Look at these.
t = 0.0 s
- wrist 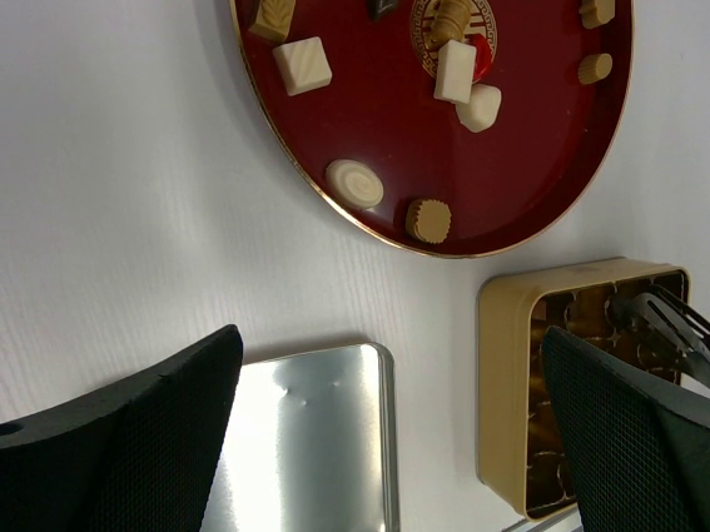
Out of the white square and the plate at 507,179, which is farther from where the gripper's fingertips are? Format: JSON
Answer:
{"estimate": "plate"}
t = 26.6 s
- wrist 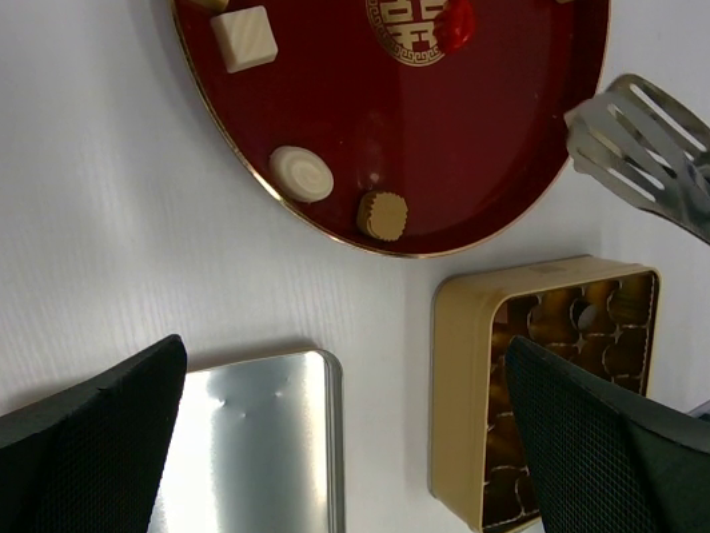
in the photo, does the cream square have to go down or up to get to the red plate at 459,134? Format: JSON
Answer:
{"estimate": "down"}
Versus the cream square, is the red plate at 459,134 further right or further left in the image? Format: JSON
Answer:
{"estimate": "right"}
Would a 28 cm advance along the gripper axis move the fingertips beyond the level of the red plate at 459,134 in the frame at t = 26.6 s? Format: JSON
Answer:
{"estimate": true}
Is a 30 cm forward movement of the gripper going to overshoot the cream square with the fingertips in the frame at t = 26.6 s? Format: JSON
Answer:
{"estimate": true}
